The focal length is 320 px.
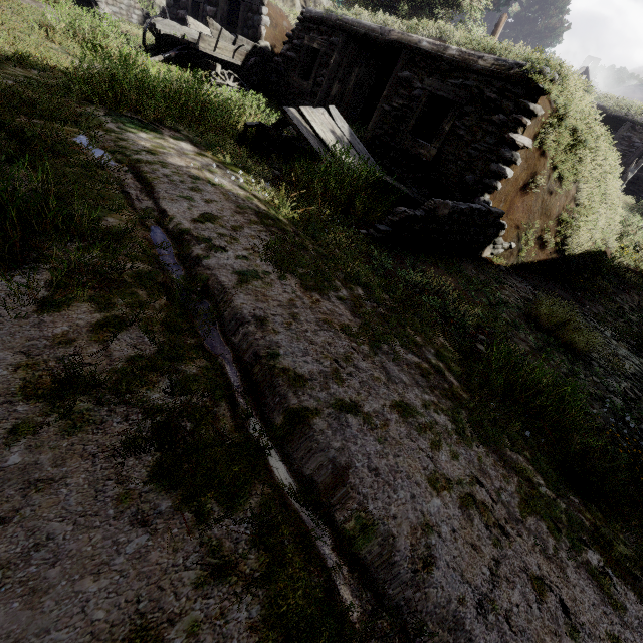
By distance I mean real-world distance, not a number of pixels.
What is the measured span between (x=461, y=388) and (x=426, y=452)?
869 mm

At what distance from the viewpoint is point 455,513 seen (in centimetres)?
181

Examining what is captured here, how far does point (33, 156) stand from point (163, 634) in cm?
363

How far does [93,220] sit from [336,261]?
213cm

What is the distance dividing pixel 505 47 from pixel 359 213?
547cm

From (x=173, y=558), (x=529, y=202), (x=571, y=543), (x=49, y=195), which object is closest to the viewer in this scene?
(x=173, y=558)

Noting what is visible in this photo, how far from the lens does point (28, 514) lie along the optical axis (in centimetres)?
115

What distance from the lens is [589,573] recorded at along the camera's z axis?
5.96 ft

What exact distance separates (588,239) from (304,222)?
7.64 metres

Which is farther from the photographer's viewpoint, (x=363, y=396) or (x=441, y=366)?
(x=441, y=366)

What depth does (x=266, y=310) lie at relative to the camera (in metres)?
2.54

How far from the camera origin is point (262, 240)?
10.4ft

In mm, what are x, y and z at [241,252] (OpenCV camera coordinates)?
(-754, -649, 3033)

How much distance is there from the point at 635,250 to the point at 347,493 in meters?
13.1

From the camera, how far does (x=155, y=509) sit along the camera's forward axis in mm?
1317

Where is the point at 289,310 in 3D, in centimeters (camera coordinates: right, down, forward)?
(-26, -9, 264)

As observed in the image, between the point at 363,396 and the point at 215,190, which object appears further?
the point at 215,190

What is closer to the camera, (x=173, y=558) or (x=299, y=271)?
(x=173, y=558)

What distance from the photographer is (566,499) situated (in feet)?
7.10

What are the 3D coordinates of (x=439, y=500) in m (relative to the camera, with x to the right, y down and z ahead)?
(0.68, 1.03, 1.84)

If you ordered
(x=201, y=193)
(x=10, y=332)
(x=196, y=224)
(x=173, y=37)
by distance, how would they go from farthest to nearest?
(x=173, y=37) > (x=201, y=193) > (x=196, y=224) > (x=10, y=332)

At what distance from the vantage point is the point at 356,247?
14.2 feet

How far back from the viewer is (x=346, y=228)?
14.8ft
